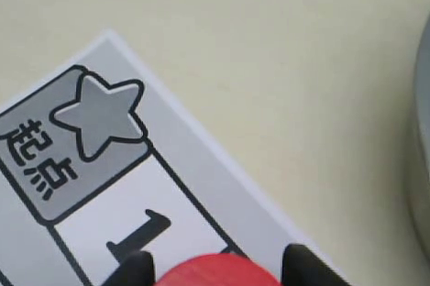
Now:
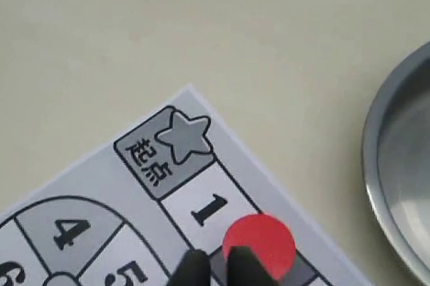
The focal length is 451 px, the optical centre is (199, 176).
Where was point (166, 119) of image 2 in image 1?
[70, 87]
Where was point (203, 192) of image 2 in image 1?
[128, 208]
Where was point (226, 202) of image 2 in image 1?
[168, 222]
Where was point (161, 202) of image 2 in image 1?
[55, 227]
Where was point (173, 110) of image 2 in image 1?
[83, 72]
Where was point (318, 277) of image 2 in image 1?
out of view
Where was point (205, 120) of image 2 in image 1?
[135, 87]
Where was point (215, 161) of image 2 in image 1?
[151, 154]
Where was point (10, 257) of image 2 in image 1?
out of view
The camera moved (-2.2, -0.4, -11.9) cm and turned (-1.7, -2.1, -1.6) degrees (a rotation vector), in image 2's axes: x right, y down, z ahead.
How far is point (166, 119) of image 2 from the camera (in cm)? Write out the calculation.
Match in image 1: (70, 87)
Lens distortion: small
With the camera's turn undone = (70, 87) rotated by (1.7, 2.1, 1.6) degrees = (90, 71)
Shift in x = 90 − 166 = -76 px
Pixels from centre = 90 − 199 = -109 px
Depth = (focal length × move right − pixels from centre × move ahead) / shift = (451 × (-2.2) − (-109) × (-11.9)) / (-76) = (-992.2 − 1297.1) / (-76) = -2289.3 / (-76) = 30.1 cm
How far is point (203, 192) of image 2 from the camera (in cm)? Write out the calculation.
Match in image 1: (128, 208)
Lens distortion: small
With the camera's turn undone = (128, 208) rotated by (1.7, 2.1, 1.6) degrees = (144, 193)
Shift in x = 144 − 203 = -59 px
Pixels from centre = 144 − 199 = -55 px
Depth = (focal length × move right − pixels from centre × move ahead) / shift = (451 × (-2.2) − (-55) × (-11.9)) / (-59) = (-992.2 − 654.5) / (-59) = -1646.7 / (-59) = 27.9 cm
